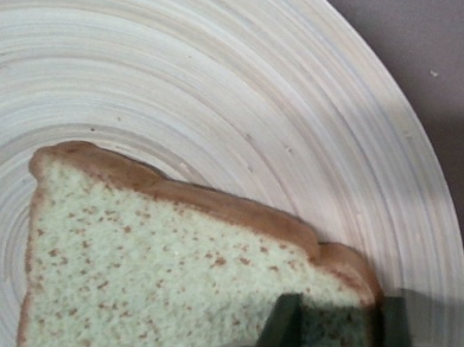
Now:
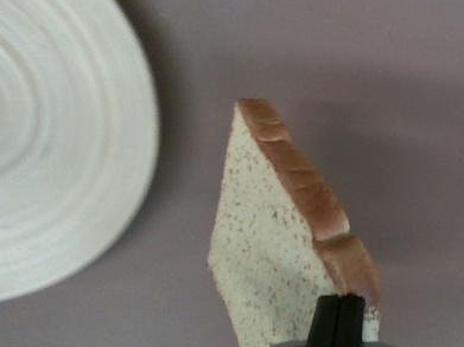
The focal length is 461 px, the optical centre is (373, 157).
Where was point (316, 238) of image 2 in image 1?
moved
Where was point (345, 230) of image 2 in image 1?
moved
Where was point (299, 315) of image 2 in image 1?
moved
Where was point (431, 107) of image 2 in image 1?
out of view
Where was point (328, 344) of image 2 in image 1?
on the gripper
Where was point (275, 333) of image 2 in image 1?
moved
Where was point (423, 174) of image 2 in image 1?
out of view
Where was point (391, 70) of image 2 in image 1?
out of view
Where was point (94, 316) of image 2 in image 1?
out of view
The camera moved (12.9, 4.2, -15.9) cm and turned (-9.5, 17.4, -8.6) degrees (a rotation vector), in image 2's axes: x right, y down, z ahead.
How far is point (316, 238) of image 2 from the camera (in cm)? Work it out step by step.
Match in image 1: it moved, so can't triangulate
Estimated depth ≈ 16.1 cm
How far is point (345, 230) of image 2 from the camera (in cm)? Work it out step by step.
Match in image 1: it moved, so can't triangulate
Estimated depth ≈ 16.9 cm
